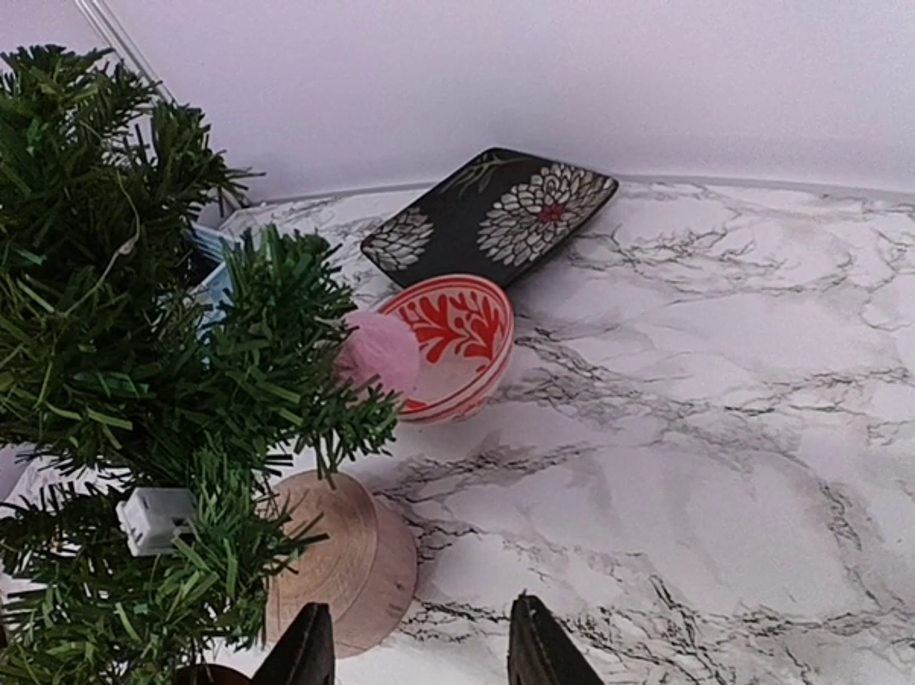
**Question:** Distance check: which is closer to the gripper's fingertips, the dark floral plate seen at (511, 205) or the pink pompom?
**Answer:** the pink pompom

**Question:** Holding the red-patterned bowl seen at (461, 315) in place, would the gripper need a rightward shift to come in line with it?
**Answer:** yes

**Question:** Which vertical direction in the frame gets the red-patterned bowl seen at (461, 315) over to the dark floral plate seen at (511, 205)?
**Answer:** up

